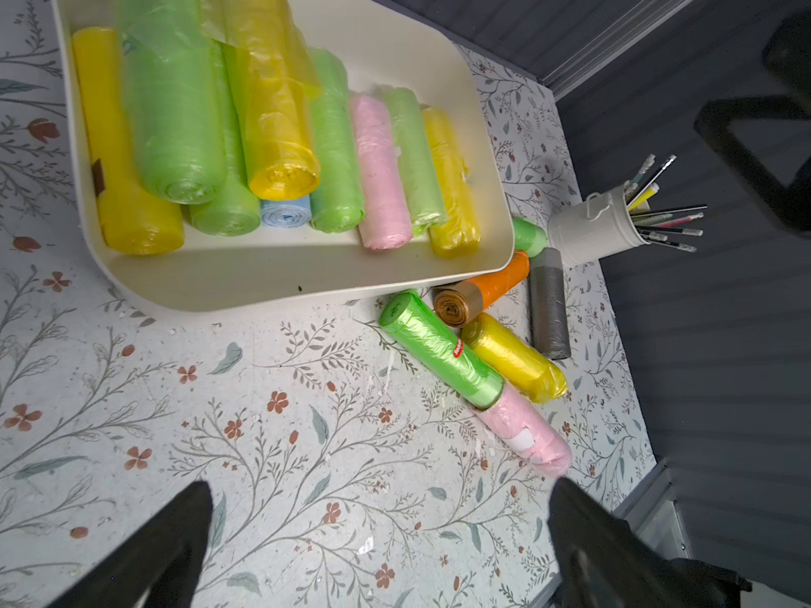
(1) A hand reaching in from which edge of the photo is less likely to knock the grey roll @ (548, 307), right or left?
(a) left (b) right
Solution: (a)
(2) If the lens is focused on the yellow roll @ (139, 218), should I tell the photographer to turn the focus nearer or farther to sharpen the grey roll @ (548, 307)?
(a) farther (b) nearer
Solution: (a)
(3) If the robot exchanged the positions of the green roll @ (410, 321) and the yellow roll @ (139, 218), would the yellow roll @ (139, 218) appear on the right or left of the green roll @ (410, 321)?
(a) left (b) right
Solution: (b)
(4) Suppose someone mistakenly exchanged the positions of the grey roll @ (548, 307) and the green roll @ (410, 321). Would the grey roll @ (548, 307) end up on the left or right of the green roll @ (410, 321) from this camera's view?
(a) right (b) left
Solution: (b)
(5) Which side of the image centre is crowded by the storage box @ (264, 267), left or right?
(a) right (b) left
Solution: (b)
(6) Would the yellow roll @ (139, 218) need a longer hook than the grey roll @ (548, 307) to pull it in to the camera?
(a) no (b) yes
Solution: (a)
